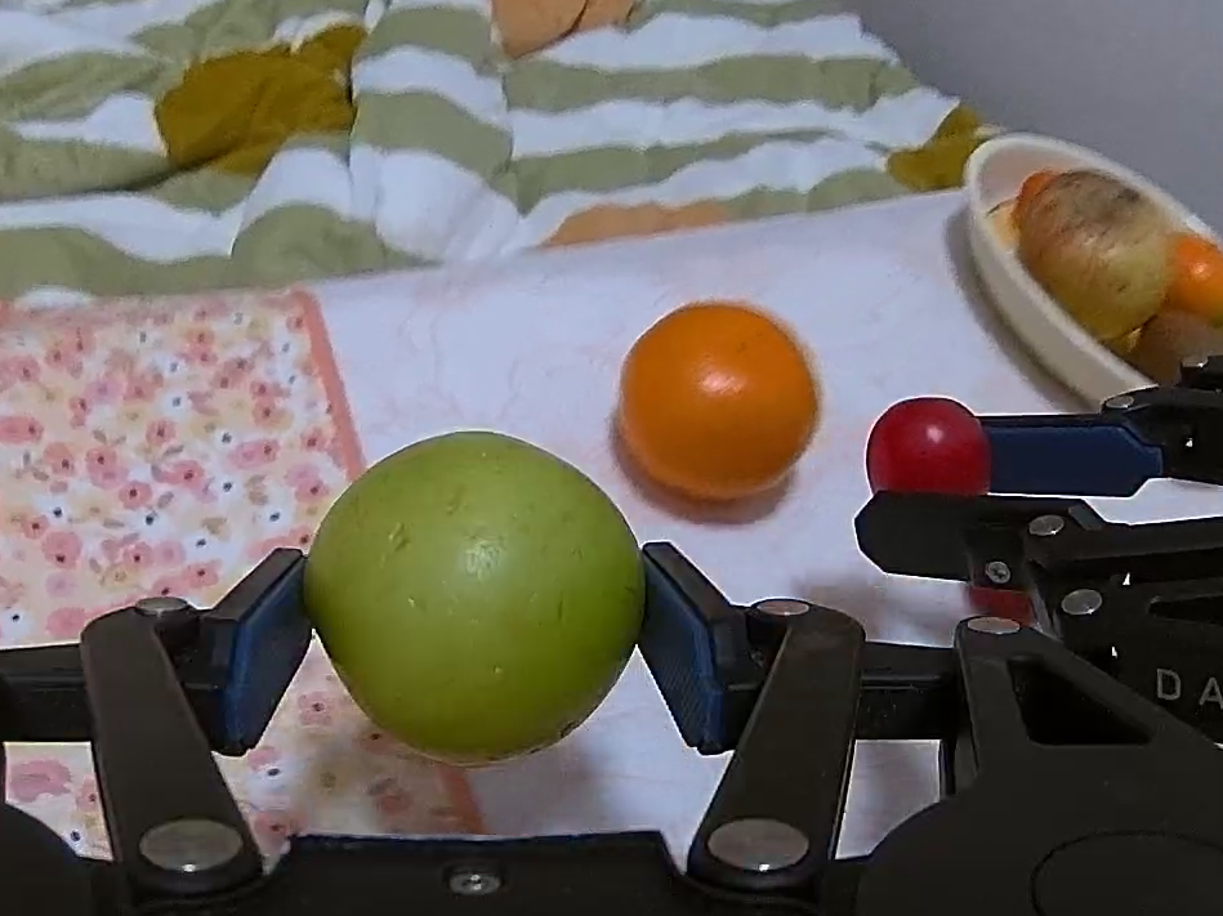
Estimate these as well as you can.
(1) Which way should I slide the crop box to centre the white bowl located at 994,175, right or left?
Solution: right
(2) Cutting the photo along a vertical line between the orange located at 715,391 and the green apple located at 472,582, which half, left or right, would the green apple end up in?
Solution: left
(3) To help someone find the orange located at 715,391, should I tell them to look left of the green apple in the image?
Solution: no
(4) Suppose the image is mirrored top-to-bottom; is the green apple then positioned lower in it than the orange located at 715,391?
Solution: no
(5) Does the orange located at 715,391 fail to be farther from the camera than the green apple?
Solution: no
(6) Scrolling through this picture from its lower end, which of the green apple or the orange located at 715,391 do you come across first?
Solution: the green apple
